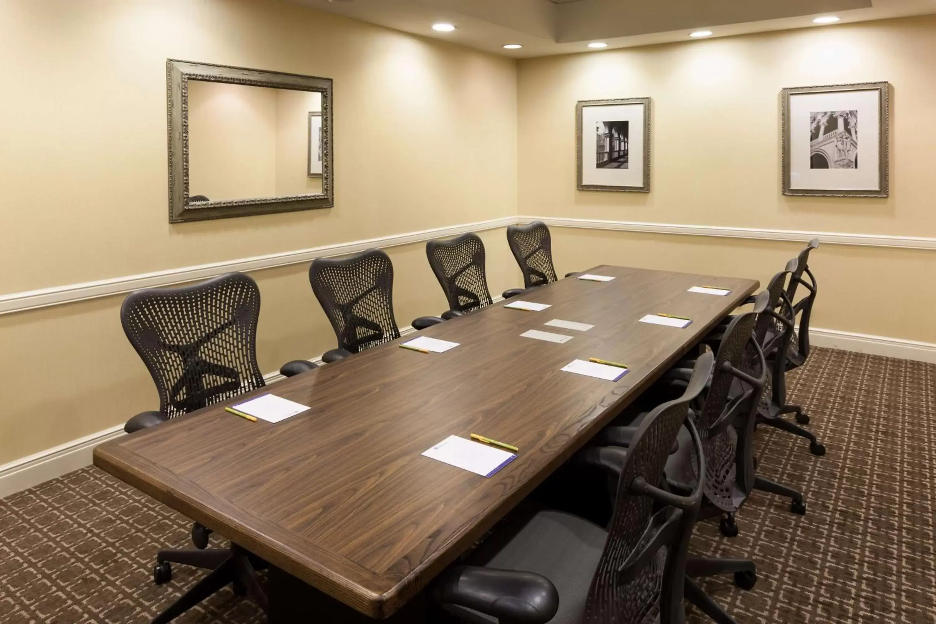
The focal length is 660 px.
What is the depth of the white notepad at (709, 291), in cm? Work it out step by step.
Opposite edges: (689, 288), (729, 293)
Physical size ≈ 22.2 cm
Size in the image = √((729 − 689)² + (293 − 288)²) = 40 px
Distance from the camera = focal length × physical size ÷ size in the image = 660 × 22.2 ÷ 40 = 366.3 cm
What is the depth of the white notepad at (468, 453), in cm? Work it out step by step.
Opposite edges: (421, 454), (516, 457)
Physical size ≈ 23.4 cm
Size in the image = √((516 − 421)² + (457 − 454)²) = 95 px
Distance from the camera = focal length × physical size ÷ size in the image = 660 × 23.4 ÷ 95 = 162.6 cm
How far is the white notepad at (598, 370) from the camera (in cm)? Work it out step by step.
Opposite edges: (567, 364), (623, 375)
Physical size ≈ 19.8 cm
Size in the image = √((623 − 567)² + (375 − 364)²) = 57 px
Distance from the camera = focal length × physical size ÷ size in the image = 660 × 19.8 ÷ 57 = 229.3 cm
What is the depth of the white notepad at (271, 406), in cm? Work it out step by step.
Opposite edges: (232, 406), (310, 408)
Physical size ≈ 23.2 cm
Size in the image = √((310 − 232)² + (408 − 406)²) = 78 px
Distance from the camera = focal length × physical size ÷ size in the image = 660 × 23.2 ÷ 78 = 196.3 cm
